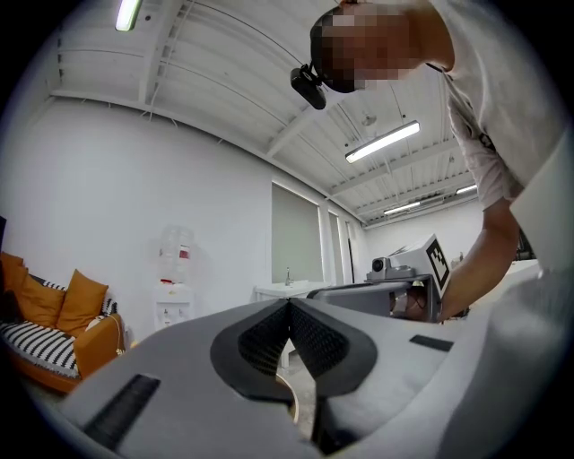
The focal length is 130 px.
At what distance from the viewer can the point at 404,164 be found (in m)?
2.049

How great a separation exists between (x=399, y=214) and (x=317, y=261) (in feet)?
12.955

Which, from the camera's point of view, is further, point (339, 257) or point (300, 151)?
point (339, 257)

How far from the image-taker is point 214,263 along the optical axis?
131.1 cm

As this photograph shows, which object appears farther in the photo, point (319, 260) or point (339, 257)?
point (339, 257)

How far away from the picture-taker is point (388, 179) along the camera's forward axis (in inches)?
110.40

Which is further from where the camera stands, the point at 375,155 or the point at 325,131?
the point at 375,155

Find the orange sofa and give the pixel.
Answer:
(94,345)

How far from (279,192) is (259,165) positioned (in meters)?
0.581

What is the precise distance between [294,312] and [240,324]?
46mm

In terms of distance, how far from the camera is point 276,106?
4.589 feet

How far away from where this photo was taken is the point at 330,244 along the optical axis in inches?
119.32

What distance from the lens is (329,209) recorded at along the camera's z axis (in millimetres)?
3619

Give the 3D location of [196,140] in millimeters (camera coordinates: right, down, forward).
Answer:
(-1212, -1187, 1412)

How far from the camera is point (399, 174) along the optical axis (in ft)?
8.442

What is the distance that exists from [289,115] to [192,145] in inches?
53.03

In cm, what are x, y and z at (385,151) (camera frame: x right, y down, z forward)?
(185.2, -147.2, 204.3)

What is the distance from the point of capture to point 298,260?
2311mm
